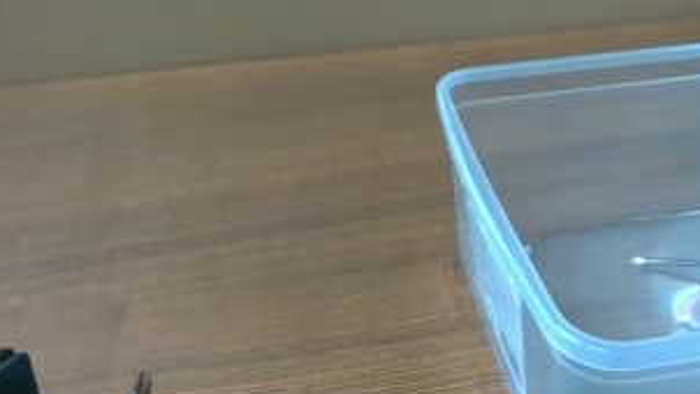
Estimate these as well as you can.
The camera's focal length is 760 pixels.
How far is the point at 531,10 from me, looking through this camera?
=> About 61.9 centimeters.
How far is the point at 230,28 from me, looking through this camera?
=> About 60.0 centimeters.
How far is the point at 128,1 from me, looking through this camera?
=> About 58.0 centimeters.
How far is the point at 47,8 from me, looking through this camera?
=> About 57.6 centimeters.
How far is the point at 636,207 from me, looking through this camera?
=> About 37.0 centimeters.
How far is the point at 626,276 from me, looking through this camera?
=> About 36.3 centimeters.
